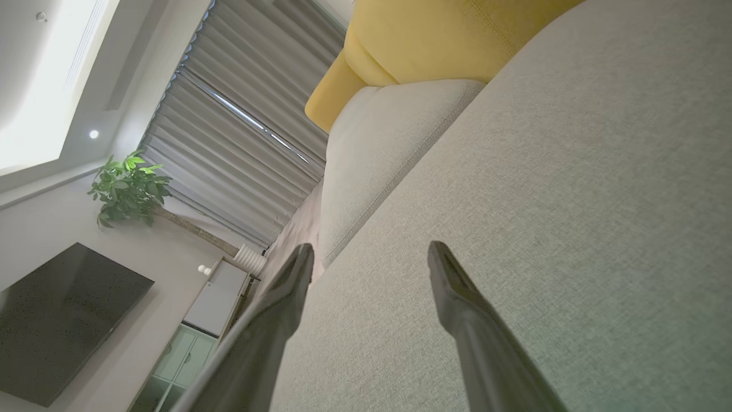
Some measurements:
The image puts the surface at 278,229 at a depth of 4.2 meters.
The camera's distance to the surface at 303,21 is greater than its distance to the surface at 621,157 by 3.0 meters.
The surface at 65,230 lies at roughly 2.5 meters from the camera.
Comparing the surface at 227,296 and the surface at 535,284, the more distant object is the surface at 227,296.
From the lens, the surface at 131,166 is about 2.9 meters away.
